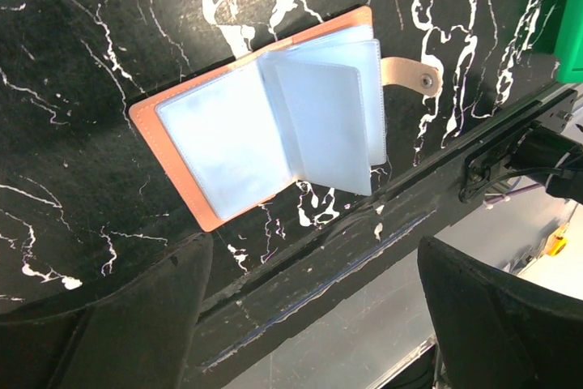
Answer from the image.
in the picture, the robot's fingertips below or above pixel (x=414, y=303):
above
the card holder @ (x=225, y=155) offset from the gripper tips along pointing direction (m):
0.080
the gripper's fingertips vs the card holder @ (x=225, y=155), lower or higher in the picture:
lower
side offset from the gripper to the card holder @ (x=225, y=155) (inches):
left 2.2
